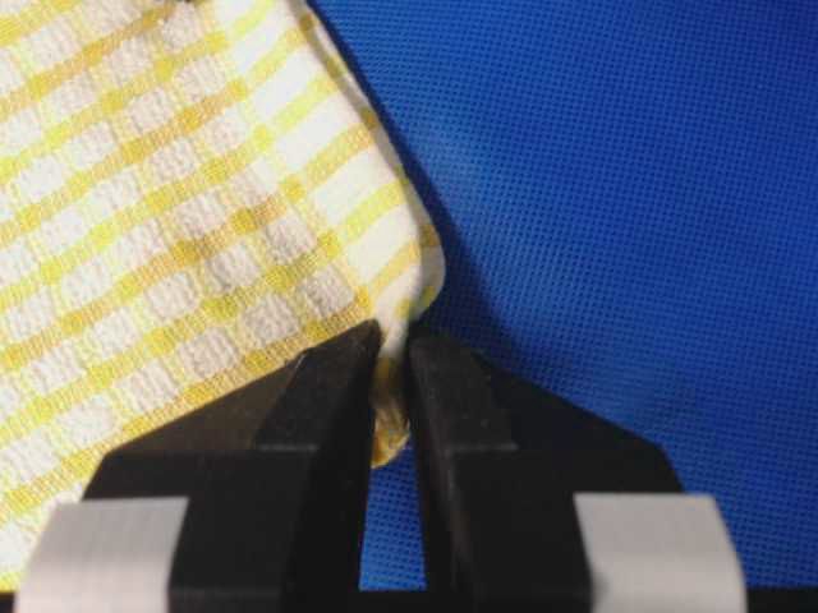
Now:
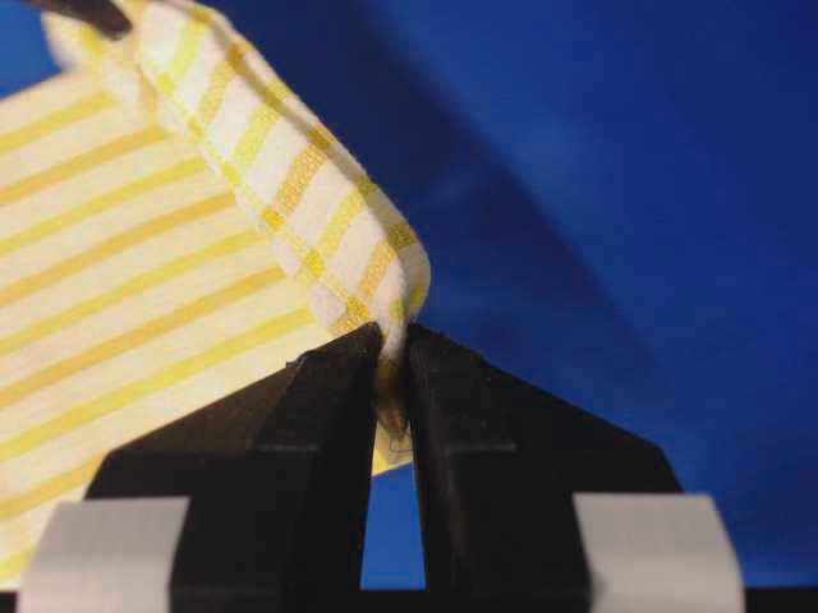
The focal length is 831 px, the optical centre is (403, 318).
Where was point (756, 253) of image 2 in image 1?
[688, 265]
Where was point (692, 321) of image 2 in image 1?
[609, 359]
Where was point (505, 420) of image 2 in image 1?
on the gripper
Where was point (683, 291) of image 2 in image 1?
[596, 321]
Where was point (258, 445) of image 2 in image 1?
on the gripper
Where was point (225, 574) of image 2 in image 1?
on the gripper
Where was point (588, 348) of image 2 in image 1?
hidden
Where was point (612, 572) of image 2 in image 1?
on the gripper
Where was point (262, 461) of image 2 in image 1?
on the gripper
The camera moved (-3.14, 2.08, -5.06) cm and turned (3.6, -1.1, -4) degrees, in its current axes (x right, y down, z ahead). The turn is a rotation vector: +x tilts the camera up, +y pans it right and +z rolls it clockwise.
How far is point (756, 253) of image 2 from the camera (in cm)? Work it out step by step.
In image 1: (688, 265)
Lens distortion: small
Corrected for the turn = (688, 265) rotated by (-3.6, 1.1, 4) degrees = (707, 338)
Disparity in y = 338 - 253 = 85 px
Pixels from centre = 338 - 318 = 20 px
Depth = (focal length * move down - pixels from centre * move ahead) / disparity = (831 * 2.08 - 20 * (-5.06)) / 85 = (1728.48 - (-101.2)) / 85 = 1829.68 / 85 = 21.5 cm
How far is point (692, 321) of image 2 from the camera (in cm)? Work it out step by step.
In image 1: (609, 359)
Lens distortion: small
Corrected for the turn = (609, 359) rotated by (-3.6, 1.1, 4) degrees = (622, 427)
Disparity in y = 427 - 321 = 106 px
Pixels from centre = 427 - 318 = 109 px
Depth = (focal length * move down - pixels from centre * move ahead) / disparity = (831 * 2.08 - 109 * (-5.06)) / 106 = (1728.48 - (-551.54)) / 106 = 2280.02 / 106 = 21.5 cm
